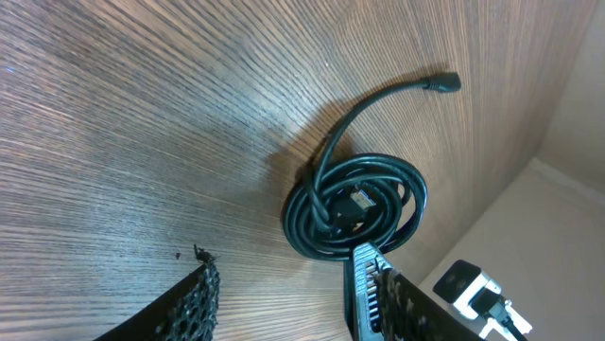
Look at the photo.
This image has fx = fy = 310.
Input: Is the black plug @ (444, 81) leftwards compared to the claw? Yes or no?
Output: no
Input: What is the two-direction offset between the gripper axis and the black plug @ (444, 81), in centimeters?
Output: right: 11.5 centimeters, up: 2.8 centimeters
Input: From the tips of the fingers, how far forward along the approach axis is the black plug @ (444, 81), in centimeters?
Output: approx. 18.4 centimeters
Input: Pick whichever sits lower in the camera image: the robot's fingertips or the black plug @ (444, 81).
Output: the robot's fingertips
